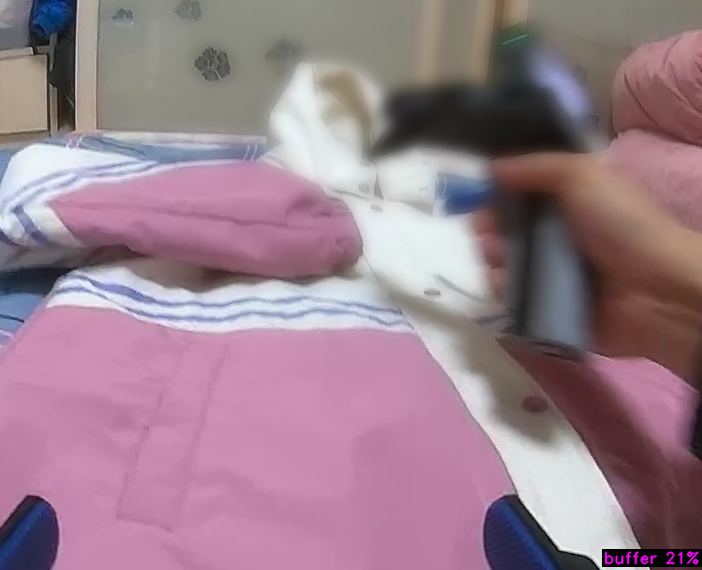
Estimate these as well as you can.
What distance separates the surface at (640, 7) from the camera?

Approximately 46.0 in

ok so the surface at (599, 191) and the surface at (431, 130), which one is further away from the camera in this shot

The surface at (431, 130)

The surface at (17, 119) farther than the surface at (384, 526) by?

Approximately 33.8 in

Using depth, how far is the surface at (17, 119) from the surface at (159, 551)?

Approximately 49.8 in

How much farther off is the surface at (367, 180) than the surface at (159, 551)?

Approximately 18.5 in

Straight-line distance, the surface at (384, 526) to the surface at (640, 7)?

Approximately 62.0 in

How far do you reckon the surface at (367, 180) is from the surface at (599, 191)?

Approximately 16.6 in

